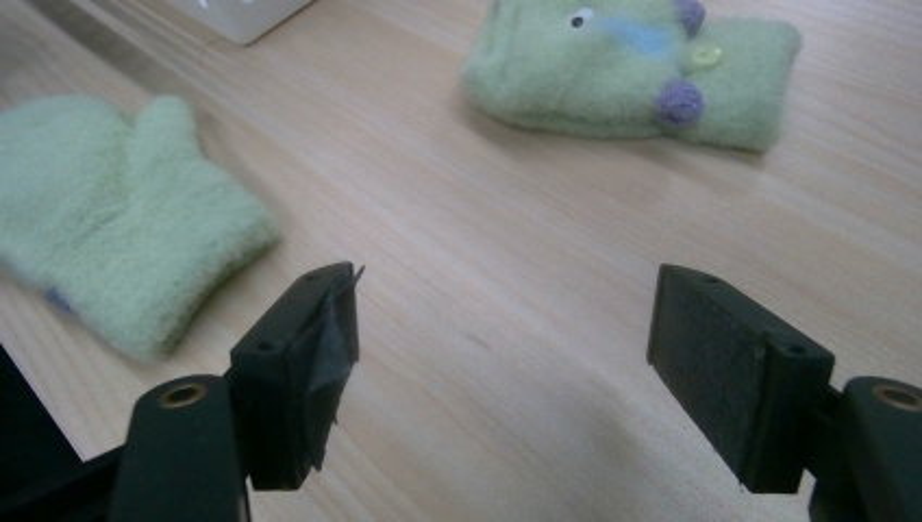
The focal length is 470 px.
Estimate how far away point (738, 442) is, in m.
0.07
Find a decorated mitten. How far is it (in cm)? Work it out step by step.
Location: (636, 75)
Opposite edges: (472, 54), (786, 81)
Span in pixels = √((786 − 472)² + (81 − 54)²) = 315 px
Physical span ≈ 11.0 cm
Depth = focal length × physical span ÷ span in pixels = 470 × 11.0 ÷ 315 = 16.4 cm
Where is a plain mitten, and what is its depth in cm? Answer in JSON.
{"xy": [118, 218], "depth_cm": 15.1}
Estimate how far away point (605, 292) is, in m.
0.14
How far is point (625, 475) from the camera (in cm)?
11.4
